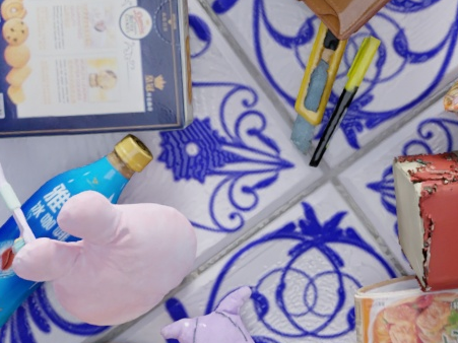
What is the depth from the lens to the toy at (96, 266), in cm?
75.1
